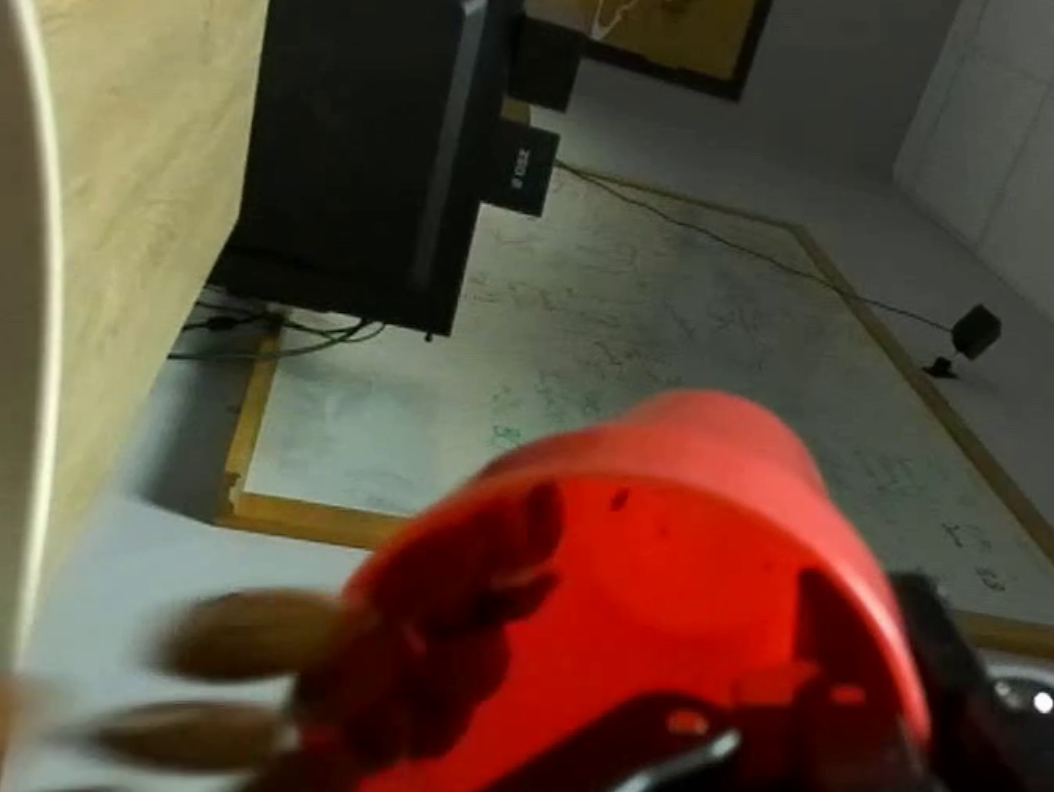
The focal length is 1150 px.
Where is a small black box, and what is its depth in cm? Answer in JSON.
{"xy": [521, 167], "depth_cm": 114.1}
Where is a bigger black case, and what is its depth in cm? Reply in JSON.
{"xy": [361, 145], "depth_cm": 109.2}
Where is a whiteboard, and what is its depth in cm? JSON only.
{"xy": [628, 347], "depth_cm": 149.5}
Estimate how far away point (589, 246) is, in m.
1.744
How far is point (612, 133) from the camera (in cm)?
227.9
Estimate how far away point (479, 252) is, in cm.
160.8
